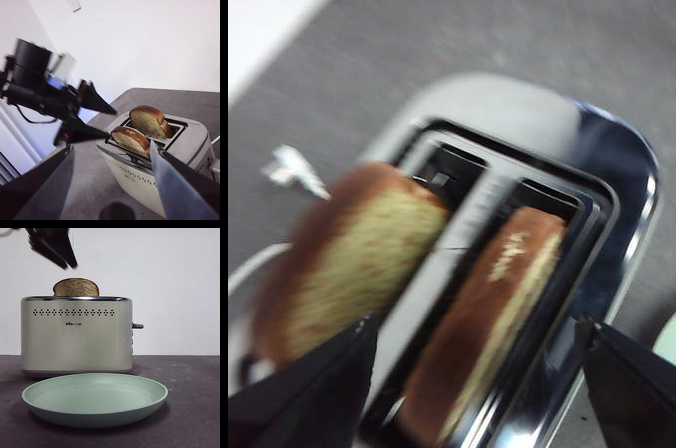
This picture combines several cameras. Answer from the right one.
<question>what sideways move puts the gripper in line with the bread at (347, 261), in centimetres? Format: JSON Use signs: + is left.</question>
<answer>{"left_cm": 6.0}</answer>
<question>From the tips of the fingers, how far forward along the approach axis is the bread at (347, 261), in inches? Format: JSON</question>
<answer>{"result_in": 2.9}</answer>
